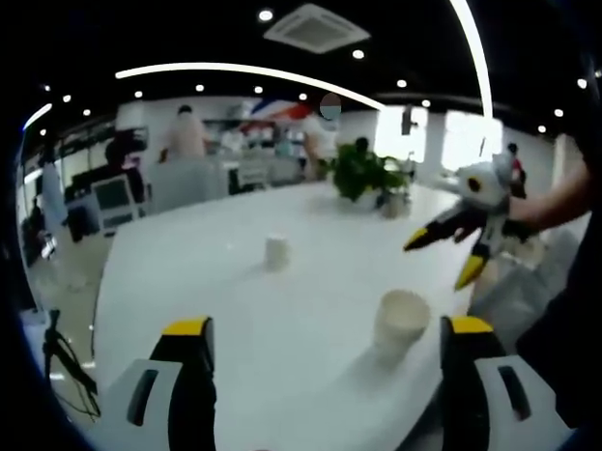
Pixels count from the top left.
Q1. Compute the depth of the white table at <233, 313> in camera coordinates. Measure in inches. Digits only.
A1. 13.8

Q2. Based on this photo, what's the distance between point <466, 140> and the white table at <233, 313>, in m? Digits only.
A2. 5.721

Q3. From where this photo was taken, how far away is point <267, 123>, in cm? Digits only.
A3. 517.6

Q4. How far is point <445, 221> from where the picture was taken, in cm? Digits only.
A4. 24.0

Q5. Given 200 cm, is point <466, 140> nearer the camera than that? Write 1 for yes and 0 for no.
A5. 0

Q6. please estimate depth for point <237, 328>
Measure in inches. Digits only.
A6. 12.4

